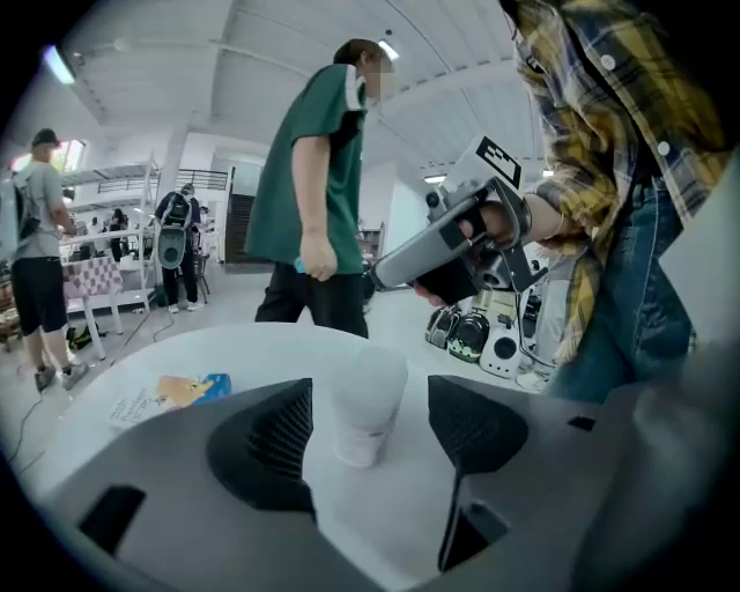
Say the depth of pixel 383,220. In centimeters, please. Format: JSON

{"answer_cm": 335.4}

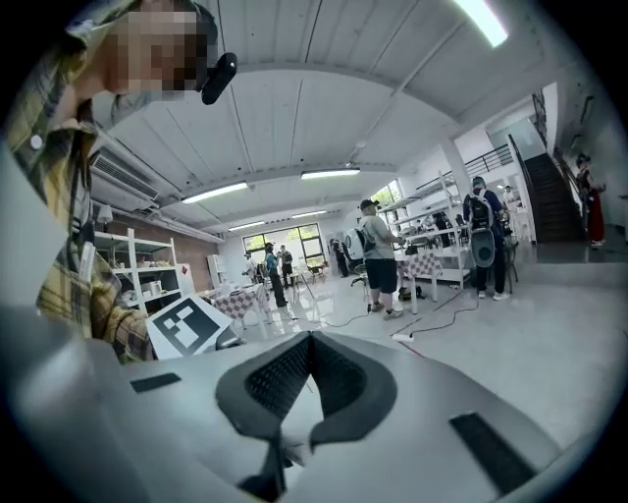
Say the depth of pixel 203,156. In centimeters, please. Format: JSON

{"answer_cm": 164.0}

